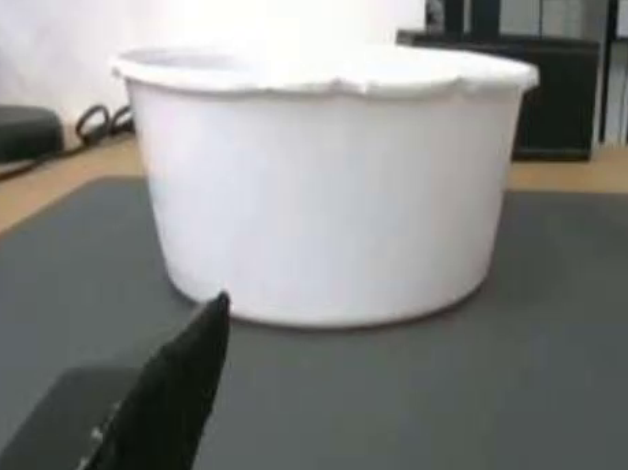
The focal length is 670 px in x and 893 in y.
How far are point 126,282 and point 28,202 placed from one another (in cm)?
19.7

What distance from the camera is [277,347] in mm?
325

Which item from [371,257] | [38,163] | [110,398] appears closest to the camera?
[110,398]

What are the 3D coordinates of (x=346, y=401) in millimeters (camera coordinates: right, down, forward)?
(14, 53, 282)

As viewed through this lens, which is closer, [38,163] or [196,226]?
[196,226]

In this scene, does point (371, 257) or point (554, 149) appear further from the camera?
point (554, 149)

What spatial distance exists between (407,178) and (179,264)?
4.97 inches

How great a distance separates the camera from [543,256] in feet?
1.409

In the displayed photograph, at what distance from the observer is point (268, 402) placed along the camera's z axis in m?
0.283

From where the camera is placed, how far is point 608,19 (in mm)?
2540

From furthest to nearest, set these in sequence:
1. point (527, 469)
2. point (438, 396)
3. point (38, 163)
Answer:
point (38, 163) > point (438, 396) > point (527, 469)

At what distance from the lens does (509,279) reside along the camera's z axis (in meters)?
0.396

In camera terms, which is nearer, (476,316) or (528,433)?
(528,433)

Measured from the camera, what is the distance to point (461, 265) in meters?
0.348

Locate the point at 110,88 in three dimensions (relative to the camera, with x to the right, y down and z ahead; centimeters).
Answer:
(-24.2, -13.1, 88.4)

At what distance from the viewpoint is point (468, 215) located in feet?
1.110

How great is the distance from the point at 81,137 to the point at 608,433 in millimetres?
626

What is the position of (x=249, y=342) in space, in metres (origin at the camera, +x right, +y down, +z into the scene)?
(-0.030, 0.039, 0.331)

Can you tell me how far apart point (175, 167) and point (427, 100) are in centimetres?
12.1

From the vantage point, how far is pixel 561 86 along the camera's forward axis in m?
0.679

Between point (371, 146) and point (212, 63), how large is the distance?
199 millimetres

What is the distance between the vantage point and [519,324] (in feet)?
1.107

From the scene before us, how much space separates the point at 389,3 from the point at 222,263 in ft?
1.804
